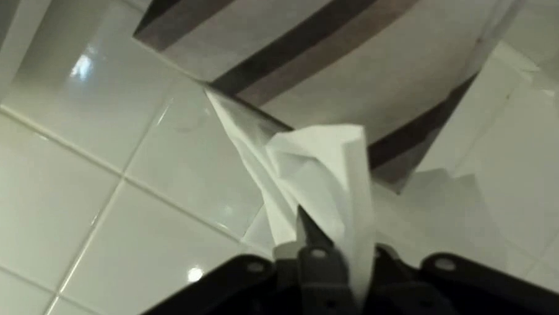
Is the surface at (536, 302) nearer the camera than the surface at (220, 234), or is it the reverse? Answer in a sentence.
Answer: Between the surface at (220, 234) and the surface at (536, 302), the nearer to the camera turns out to be the surface at (536, 302).
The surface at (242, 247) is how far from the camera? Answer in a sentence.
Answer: The estimated depth of the surface at (242, 247) from the camera is 35.7 centimeters.
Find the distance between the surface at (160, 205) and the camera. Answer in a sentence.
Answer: Relative to the camera, the surface at (160, 205) sits at a depth of 33.8 centimeters.
